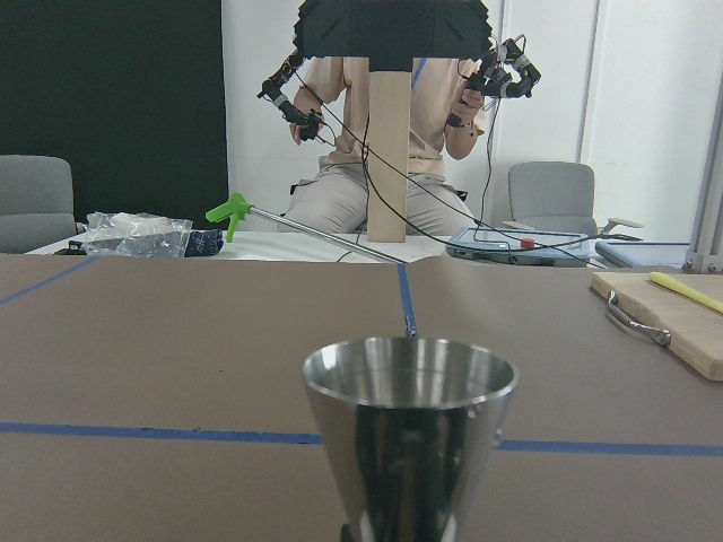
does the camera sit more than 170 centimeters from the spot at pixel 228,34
yes
